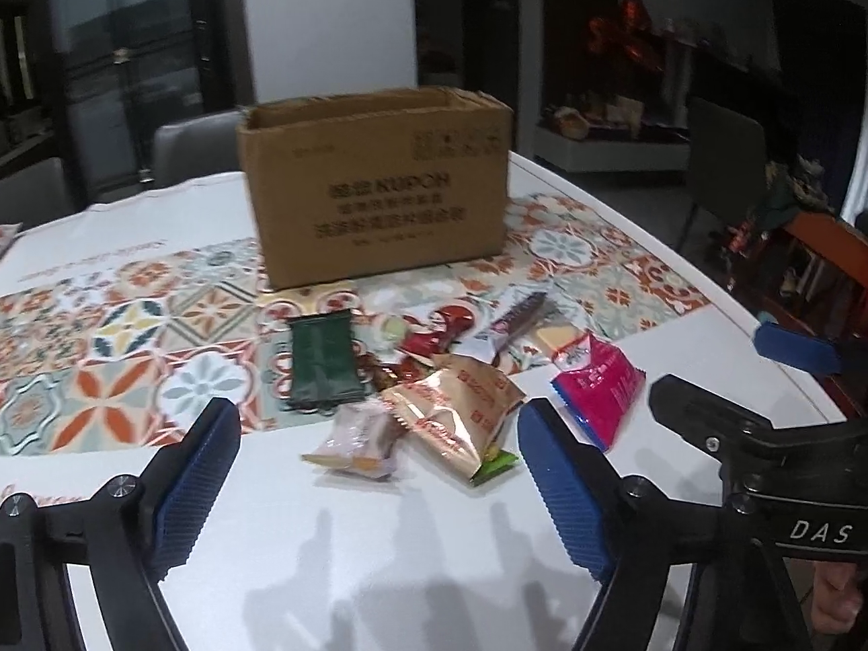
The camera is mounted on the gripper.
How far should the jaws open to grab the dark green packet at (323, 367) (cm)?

4.7cm

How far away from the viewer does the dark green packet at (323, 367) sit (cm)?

28.0cm

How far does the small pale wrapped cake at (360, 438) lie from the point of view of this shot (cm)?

21.0cm

